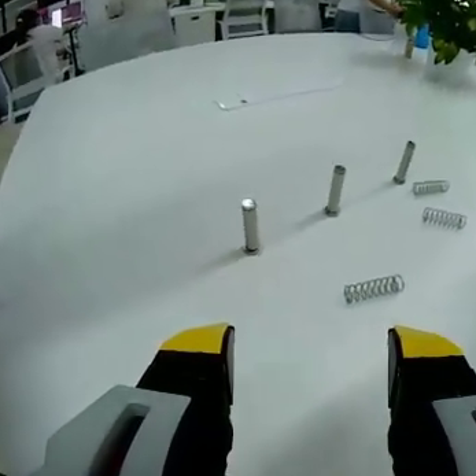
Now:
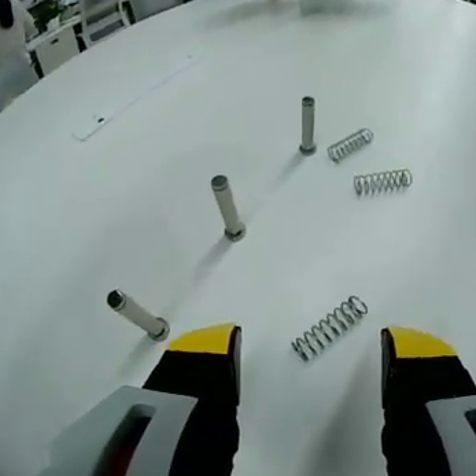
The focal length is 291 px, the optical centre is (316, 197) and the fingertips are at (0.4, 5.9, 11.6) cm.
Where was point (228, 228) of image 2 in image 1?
[328, 206]
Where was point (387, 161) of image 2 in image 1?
[452, 207]
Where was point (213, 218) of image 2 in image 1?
[317, 198]
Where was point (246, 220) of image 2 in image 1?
[342, 206]
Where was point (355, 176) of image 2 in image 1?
[426, 207]
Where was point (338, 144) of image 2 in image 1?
[421, 183]
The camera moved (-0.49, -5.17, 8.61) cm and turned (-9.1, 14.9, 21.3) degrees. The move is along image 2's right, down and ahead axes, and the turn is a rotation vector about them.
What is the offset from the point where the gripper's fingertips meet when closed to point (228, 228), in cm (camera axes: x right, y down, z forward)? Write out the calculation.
Match in image 1: (328, 206)
Lens distortion: small
Without the rotation = (328, 206) rotated by (9.1, -14.9, -21.3) degrees = (247, 169)
Shift in y = 169 − 228 = -59 px
Pixels from centre = 169 − 197 = -28 px
Depth = (focal length × move down − pixels from centre × move ahead) ÷ shift = (291 × (-5.17) − (-28) × 8.61) ÷ (-59) = (-1504.47 − (-241.08)) ÷ (-59) = -1263.39 ÷ (-59) = 21.4 cm
Right of the camera ≈ -6.7 cm
Down from the camera ≈ 2.4 cm
Offset = (right, down, depth) − fingertips = (-6.7, 2.4, 21.4) − (0.4, 5.9, 11.6) = (-7.1, -3.5, 9.8) cm
Between the fingers? no
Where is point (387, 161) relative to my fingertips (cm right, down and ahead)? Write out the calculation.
Match in image 1: (452, 207)
Lens distortion: noticeable, but triangulation still works here
Without the rotation = (452, 207) rotated by (9.1, -14.9, -21.3) degrees = (358, 129)
Shift in y = 129 − 161 = -32 px
Pixels from centre = 129 − 197 = -68 px
Depth = (focal length × move down − pixels from centre × move ahead) ÷ shift = (291 × (-5.17) − (-68) × 8.61) ÷ (-32) = (-1504.47 − (-585.48)) ÷ (-32) = -918.99 ÷ (-32) = 28.7 cm
Right of the camera ≈ 7.2 cm
Down from the camera ≈ -3.7 cm
Offset = (right, down, depth) − fingertips = (7.2, -3.7, 28.7) − (0.4, 5.9, 11.6) = (6.8, -9.6, 17.1) cm
Between the fingers? no
